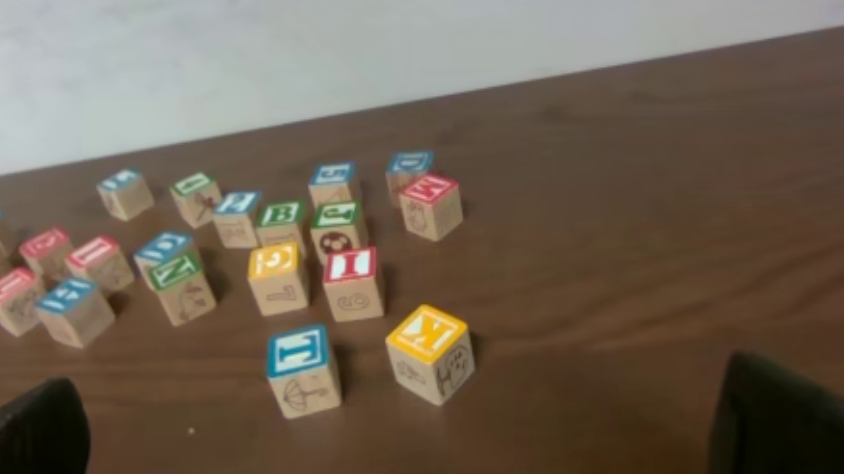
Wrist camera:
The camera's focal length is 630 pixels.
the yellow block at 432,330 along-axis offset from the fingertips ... 176 mm.
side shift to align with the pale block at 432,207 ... Right: 28 mm.
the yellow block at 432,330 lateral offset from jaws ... Right: 22 mm.
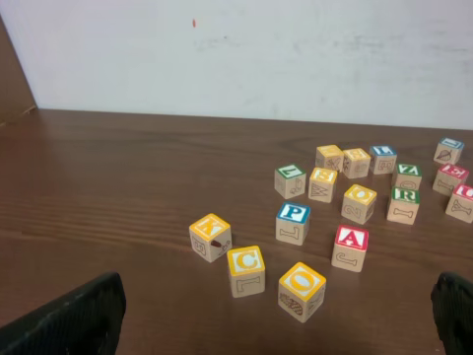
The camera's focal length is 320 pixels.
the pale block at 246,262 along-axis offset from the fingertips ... 147 mm.
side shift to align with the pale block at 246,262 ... Left: 25 mm.
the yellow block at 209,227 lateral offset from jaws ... Left: 65 mm.
